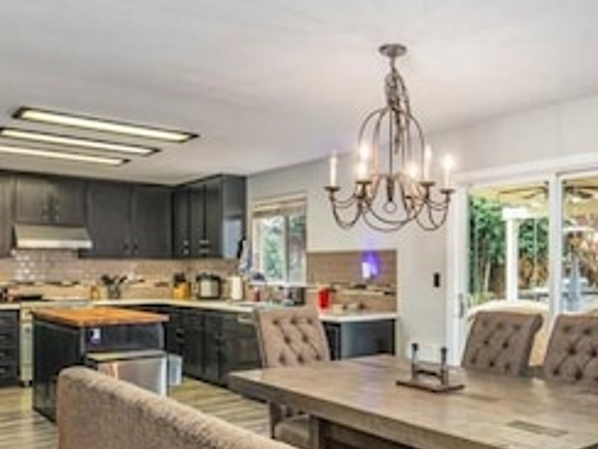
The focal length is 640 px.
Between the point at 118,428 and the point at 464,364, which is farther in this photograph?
the point at 464,364

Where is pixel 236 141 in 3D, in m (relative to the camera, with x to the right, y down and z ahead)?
(-0.48, -0.69, 5.78)

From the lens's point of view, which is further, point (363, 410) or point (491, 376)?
point (491, 376)

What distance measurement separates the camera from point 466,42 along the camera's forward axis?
3.18 metres

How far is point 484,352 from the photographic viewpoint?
3.46 m

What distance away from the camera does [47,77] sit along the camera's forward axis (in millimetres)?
4069

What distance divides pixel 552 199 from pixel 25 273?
625cm

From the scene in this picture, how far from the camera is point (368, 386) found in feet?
9.36

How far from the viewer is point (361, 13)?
2880mm

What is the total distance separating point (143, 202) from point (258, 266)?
1802 mm

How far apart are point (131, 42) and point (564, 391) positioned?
8.75 ft

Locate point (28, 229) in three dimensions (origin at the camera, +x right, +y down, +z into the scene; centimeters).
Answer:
(-295, 10, 779)

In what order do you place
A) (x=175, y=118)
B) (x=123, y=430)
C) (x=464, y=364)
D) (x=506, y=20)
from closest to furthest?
(x=123, y=430), (x=506, y=20), (x=464, y=364), (x=175, y=118)

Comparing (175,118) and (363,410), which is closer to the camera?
(363,410)

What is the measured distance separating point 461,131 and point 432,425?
3.36 metres

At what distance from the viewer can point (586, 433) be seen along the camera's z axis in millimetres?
1930

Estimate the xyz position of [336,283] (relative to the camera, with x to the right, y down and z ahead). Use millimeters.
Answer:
(431, 608, 6403)

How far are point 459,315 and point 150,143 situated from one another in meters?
3.06

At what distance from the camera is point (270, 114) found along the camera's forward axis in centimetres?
476

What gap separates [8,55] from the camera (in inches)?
145

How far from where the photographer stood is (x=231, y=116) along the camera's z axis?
192 inches

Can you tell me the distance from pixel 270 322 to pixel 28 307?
13.9 ft

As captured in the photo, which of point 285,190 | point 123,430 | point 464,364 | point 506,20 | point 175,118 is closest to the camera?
point 123,430
